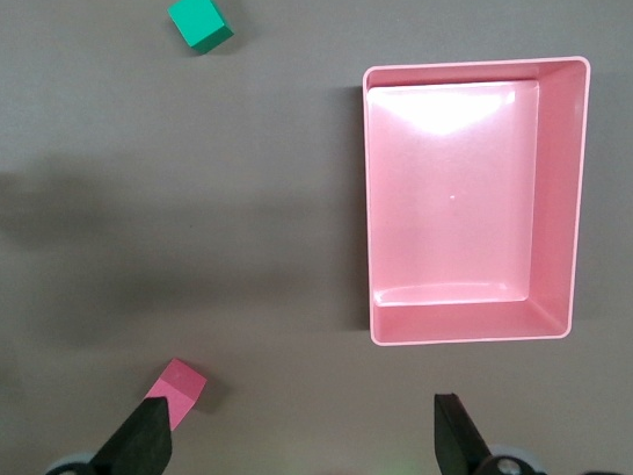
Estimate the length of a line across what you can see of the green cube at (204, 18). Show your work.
Physical span ≈ 5.0 cm
Edge pixels: (181, 34), (218, 9)
Span in pixels = √((218 − 181)² + (34 − 9)²) = 45 px
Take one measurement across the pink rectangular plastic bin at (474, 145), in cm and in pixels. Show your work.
Physical span ≈ 25.2 cm
Edge pixels: (368, 204), (579, 198)
Span in pixels = √((579 − 368)² + (204 − 198)²) = 211 px
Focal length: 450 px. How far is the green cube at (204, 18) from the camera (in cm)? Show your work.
Depth = focal length × physical span / span in pixels = 450 × 5.0 / 45 = 50.0 cm
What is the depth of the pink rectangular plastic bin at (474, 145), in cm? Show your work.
Depth = focal length × physical span / span in pixels = 450 × 25.2 / 211 = 53.7 cm
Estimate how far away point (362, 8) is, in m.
0.548
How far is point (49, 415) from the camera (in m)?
0.693
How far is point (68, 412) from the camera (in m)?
0.692
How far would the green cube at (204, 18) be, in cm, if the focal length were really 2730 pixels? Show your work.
Depth = focal length × physical span / span in pixels = 2730 × 5.0 / 45 = 303.3 cm
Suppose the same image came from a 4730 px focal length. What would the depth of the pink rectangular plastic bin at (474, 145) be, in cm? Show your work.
Depth = focal length × physical span / span in pixels = 4730 × 25.2 / 211 = 564.9 cm
